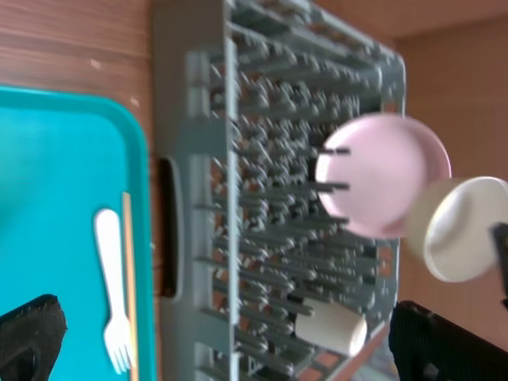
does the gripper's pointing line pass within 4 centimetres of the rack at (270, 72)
no
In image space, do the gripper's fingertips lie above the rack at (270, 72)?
no
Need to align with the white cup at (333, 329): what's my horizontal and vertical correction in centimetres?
right 15.2 centimetres, down 31.7 centimetres
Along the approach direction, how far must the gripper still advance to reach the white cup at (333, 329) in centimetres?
about 28.0 centimetres
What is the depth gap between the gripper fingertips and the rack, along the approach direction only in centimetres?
about 38.6 centimetres
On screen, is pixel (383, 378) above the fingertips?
no
